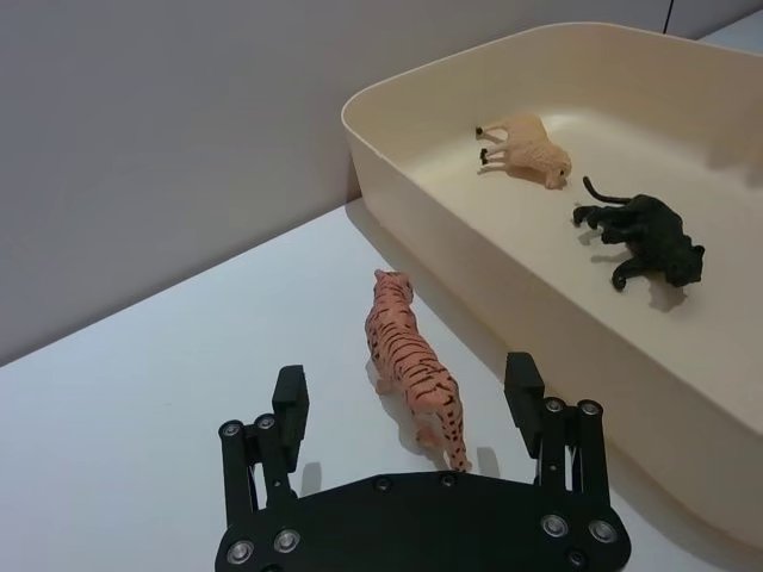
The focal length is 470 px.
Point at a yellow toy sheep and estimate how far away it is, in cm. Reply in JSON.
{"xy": [526, 148], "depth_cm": 37.4}
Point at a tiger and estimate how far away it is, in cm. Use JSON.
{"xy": [407, 362], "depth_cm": 21.5}
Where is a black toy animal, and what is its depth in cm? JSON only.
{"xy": [645, 223], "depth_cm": 29.4}
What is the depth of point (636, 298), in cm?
28.6
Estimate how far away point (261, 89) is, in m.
0.286
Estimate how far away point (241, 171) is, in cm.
31.3
